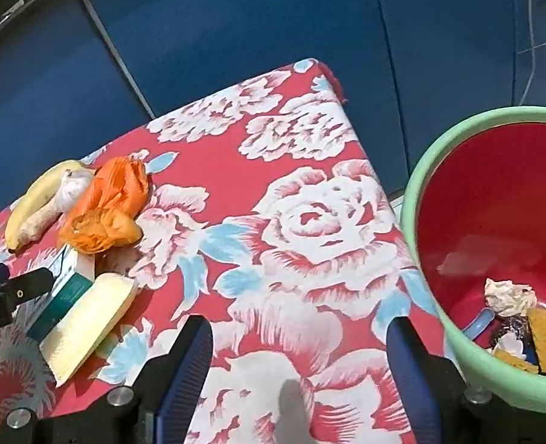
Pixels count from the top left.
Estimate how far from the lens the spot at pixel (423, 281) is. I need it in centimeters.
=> The spot at pixel (423, 281) sits about 18.2 cm away.
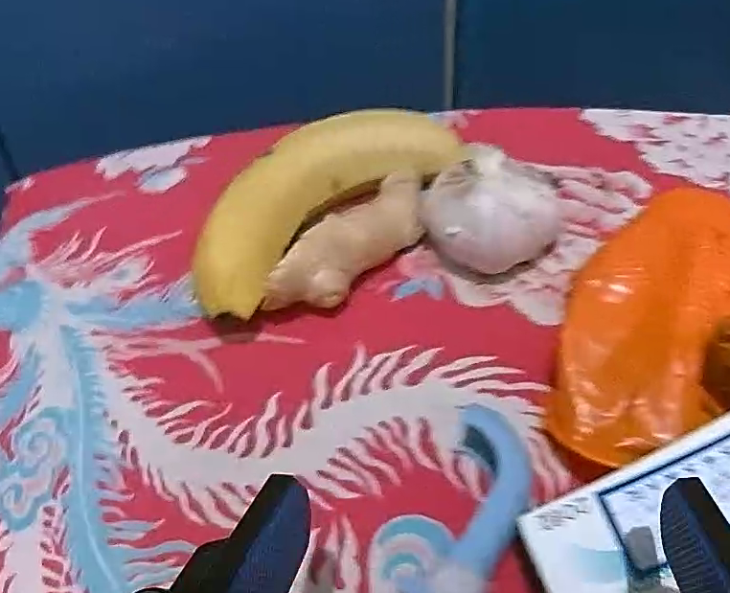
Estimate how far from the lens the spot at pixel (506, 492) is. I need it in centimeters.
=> The spot at pixel (506, 492) sits about 15.4 cm away.
